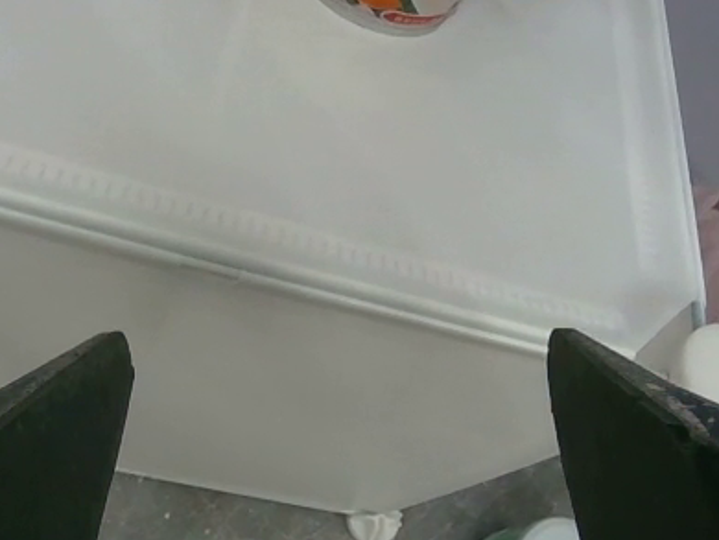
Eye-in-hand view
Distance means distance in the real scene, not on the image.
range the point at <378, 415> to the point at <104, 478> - 14.5 cm
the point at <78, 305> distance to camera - 20.7 cm
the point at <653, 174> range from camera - 24.3 cm
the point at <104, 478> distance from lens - 13.5 cm
